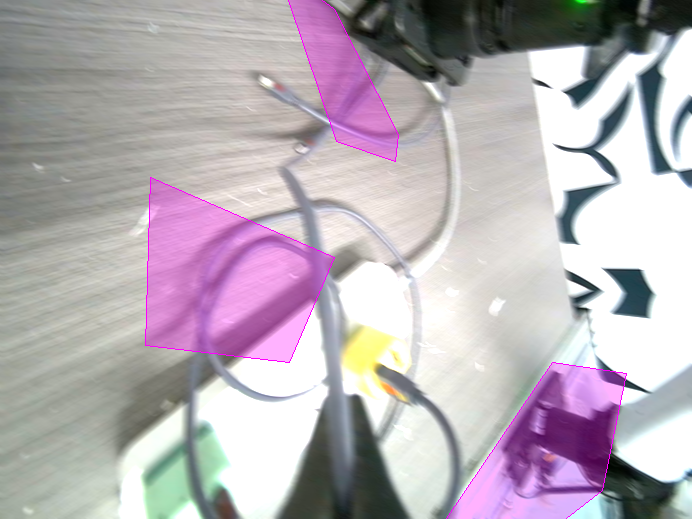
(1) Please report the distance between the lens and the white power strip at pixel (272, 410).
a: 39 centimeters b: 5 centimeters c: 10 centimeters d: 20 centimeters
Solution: d
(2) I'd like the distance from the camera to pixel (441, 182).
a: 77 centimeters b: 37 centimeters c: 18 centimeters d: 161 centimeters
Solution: b
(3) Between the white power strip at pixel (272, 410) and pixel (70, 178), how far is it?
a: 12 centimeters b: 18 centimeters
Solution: b
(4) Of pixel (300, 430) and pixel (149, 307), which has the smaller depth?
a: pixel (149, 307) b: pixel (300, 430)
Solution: a
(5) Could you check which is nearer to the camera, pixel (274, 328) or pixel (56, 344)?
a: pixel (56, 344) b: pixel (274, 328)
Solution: a
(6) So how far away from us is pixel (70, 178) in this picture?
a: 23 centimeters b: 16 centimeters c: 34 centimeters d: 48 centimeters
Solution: b
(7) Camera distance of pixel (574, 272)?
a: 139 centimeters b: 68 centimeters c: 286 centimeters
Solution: b
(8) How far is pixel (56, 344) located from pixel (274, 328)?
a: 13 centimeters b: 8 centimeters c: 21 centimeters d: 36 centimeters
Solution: a
